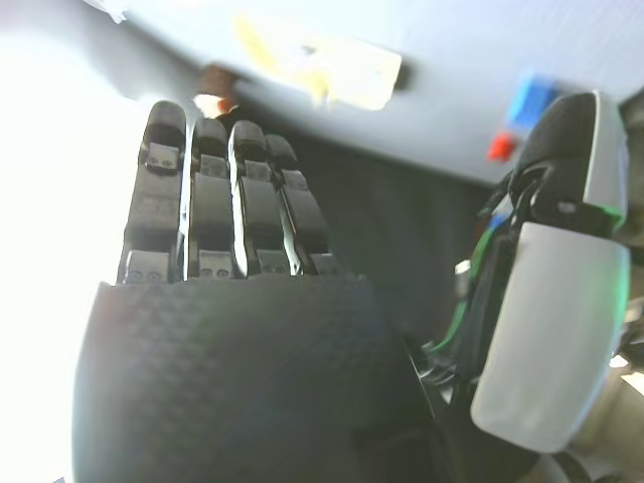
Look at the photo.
I'd like to know which is nearer the camera: the surface at <506, 91> or the surface at <523, 48>.
The surface at <523, 48>
What distance separates the surface at <34, 50> from the camera? Use inches.
~16.0 inches
For this image, determine the depth of the surface at <105, 92>. Use inches.
~19.0 inches
Looking at this photo, would you say the surface at <23, 200> is nearer to the camera than the surface at <550, 96>?
No
i need the depth for the surface at <149, 39>
Use inches.
~19.4 inches
